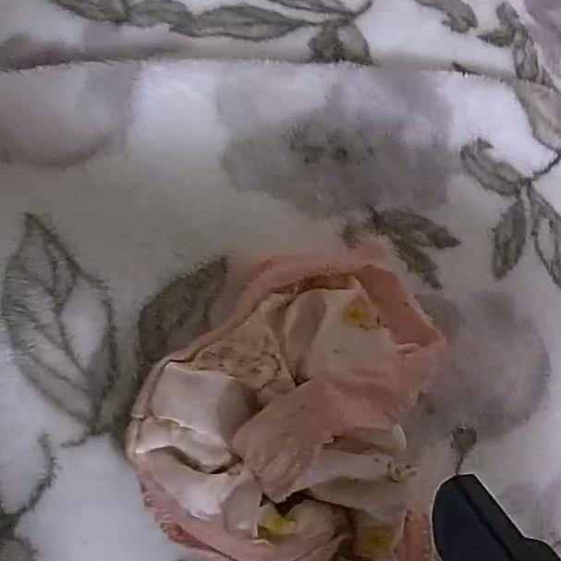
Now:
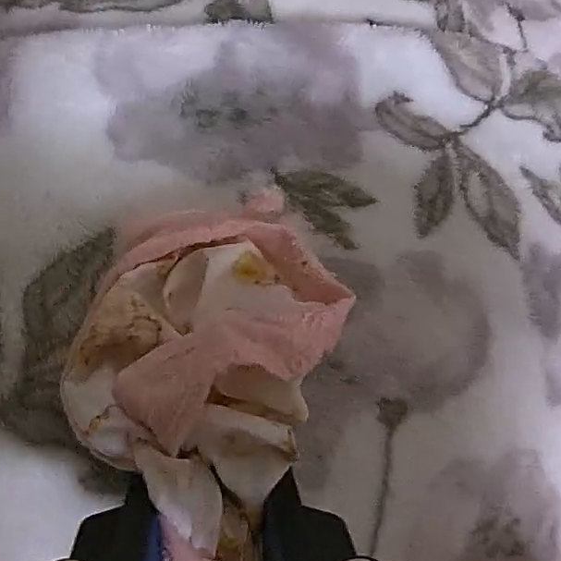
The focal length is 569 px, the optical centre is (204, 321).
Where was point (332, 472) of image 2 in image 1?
[411, 493]
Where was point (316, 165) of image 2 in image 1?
[407, 205]
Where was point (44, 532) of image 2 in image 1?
[149, 545]
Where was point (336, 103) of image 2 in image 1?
[427, 146]
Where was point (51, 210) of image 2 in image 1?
[166, 234]
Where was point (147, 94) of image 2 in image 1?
[262, 128]
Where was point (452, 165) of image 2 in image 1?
[525, 211]
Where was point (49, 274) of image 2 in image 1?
[164, 298]
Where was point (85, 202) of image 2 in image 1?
[199, 229]
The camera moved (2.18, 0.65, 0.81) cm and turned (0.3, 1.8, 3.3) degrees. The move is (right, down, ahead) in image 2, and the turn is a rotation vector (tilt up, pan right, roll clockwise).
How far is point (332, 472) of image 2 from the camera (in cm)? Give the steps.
Match in image 1: (411, 493)
Lens distortion: too large to triangulate
Depth ≈ 13.5 cm
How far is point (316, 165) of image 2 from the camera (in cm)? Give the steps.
Match in image 1: (407, 205)
Lens distortion: too large to triangulate
Depth ≈ 14.8 cm
